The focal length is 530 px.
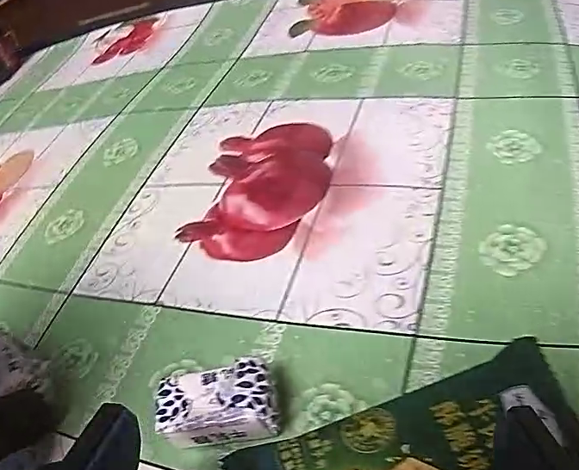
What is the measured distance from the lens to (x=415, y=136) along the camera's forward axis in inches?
8.91

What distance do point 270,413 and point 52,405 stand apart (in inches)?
3.38

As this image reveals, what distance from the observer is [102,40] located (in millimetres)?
441

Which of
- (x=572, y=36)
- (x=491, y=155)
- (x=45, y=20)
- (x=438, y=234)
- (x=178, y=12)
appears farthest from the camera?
(x=45, y=20)

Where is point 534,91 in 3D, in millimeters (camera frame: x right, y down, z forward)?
(117, -71, 230)

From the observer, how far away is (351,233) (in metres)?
0.193

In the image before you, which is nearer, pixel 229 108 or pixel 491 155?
pixel 491 155

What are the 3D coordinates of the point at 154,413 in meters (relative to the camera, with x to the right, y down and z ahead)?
(-0.043, 0.056, 0.157)

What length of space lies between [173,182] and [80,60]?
10.12 inches

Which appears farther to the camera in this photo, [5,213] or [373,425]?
[5,213]

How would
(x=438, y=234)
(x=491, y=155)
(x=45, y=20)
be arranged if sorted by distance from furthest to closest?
(x=45, y=20)
(x=491, y=155)
(x=438, y=234)

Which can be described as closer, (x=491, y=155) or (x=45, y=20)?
(x=491, y=155)

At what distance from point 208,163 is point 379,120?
0.272 feet

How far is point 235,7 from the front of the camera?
0.394m

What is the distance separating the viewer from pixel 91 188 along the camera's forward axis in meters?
0.263

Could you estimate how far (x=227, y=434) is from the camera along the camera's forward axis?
5.53 inches

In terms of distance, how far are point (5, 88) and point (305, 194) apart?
391 millimetres

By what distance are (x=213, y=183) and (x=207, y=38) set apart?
18.4 centimetres

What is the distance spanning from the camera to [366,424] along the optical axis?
0.131 m

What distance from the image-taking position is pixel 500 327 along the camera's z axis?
0.492 ft

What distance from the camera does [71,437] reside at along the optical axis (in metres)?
0.157

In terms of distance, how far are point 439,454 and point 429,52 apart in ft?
0.748

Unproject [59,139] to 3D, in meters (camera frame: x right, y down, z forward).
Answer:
(-0.150, -0.064, 0.321)
